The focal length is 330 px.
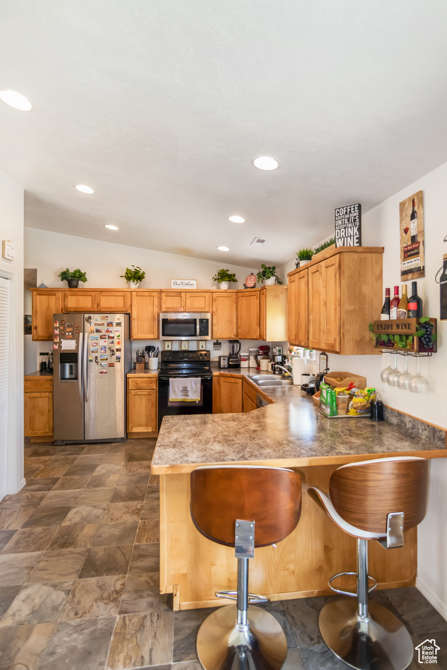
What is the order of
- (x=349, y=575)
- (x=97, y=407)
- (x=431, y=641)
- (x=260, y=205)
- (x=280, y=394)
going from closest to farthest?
(x=431, y=641), (x=349, y=575), (x=260, y=205), (x=280, y=394), (x=97, y=407)

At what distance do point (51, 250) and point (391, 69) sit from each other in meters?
4.91

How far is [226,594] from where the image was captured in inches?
65.1

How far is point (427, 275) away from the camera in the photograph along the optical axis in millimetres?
1844

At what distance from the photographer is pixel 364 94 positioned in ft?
4.15

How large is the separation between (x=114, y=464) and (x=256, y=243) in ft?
9.75

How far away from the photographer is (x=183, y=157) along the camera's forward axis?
204 centimetres

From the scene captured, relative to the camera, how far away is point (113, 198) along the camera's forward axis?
10.2 ft

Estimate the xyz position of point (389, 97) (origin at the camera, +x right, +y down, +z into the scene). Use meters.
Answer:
(0.64, -0.91, 1.26)

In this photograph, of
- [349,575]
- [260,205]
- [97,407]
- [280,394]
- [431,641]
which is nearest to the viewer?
[431,641]

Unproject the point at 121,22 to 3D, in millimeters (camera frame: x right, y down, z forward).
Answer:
(-366, -1123, 1180)

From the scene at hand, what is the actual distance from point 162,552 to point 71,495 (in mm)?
1649

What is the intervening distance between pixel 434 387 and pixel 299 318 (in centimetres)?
150

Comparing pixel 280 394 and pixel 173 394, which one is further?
pixel 173 394

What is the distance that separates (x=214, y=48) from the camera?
121cm

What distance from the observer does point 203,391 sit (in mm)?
4504

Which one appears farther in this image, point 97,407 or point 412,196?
point 97,407

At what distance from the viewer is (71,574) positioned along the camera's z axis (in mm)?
2037

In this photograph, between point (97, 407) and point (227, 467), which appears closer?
point (227, 467)

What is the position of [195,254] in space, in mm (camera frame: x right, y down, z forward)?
(-417, -1211, 4945)

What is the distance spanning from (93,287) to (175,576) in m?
4.12

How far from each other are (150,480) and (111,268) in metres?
3.17

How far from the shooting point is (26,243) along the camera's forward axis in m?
4.84
